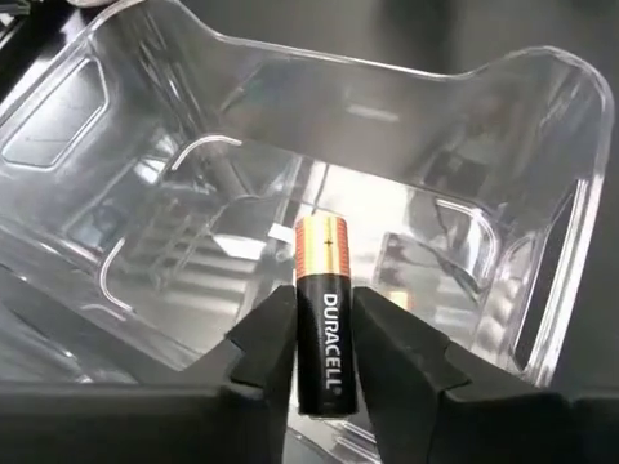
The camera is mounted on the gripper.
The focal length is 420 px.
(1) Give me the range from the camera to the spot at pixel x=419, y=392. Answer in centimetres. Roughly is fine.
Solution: 6 cm from the camera.
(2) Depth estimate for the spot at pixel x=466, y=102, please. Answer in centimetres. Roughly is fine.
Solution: Around 23 cm.
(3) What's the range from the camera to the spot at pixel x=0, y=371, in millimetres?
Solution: Estimated at 252 mm.
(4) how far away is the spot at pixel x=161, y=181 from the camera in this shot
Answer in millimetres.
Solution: I'd say 308 mm.
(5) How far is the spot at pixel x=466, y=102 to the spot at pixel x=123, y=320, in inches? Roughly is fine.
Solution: Just about 9 in.
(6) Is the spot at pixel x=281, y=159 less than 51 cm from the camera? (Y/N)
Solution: Y
